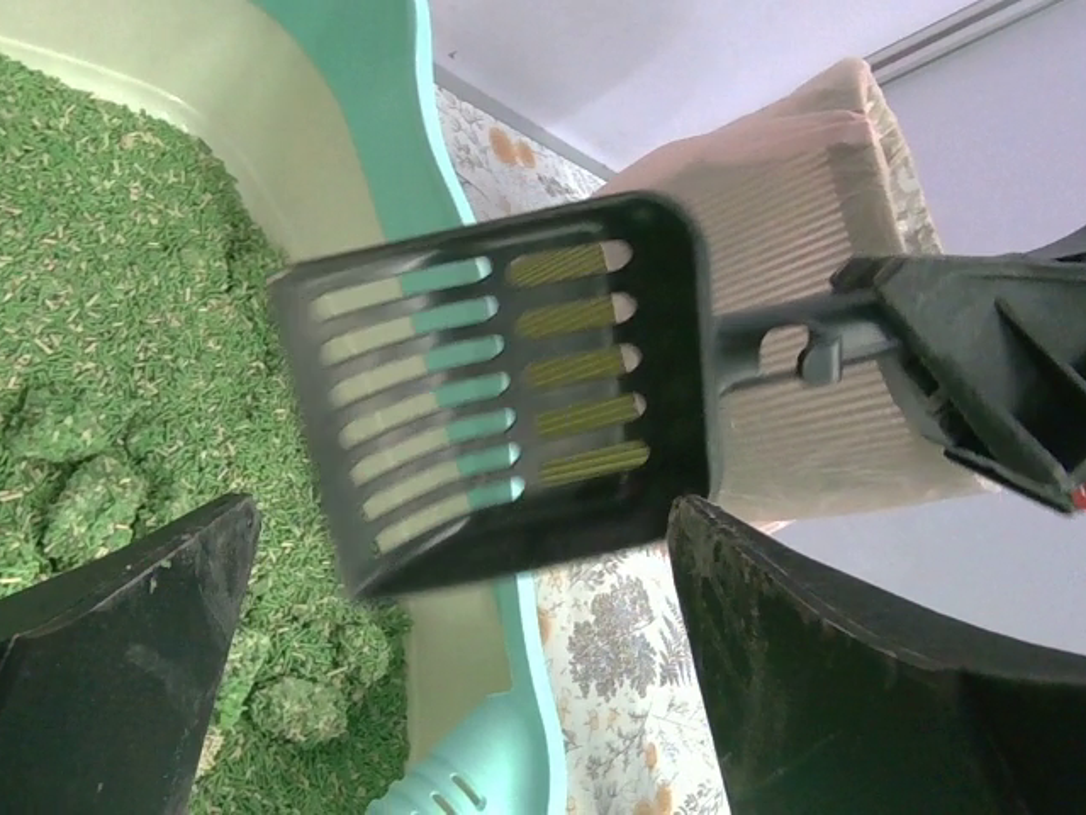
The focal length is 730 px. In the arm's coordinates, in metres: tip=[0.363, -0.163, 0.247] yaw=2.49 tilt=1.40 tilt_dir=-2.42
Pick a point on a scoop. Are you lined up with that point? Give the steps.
Scoop: at (506, 391)
Where the gripper would land, going straight down: (31, 623)
Gap right in the picture ≈ 0.042 m
Gap up in the picture ≈ 0.049 m
Picture right, in the arm's axes = (cos(yaw), sin(yaw)) = (cos(2.49), sin(2.49)) = (-0.795, 0.606)
Picture up, in the arm's axes = (-sin(yaw), cos(yaw)) = (-0.606, -0.795)
Move = gap right × picture right + gap up × picture up = 0.042 × (-0.795, 0.606) + 0.049 × (-0.606, -0.795) = (-0.063, -0.014) m
New position = tip + move = (0.363, -0.163) + (-0.063, -0.014) = (0.300, -0.177) m
Length of the move = √((-0.063)² + (-0.014)²) = 0.065 m
Lined up (within 0.02 m)? 0.065 ≥ 0.02, so no
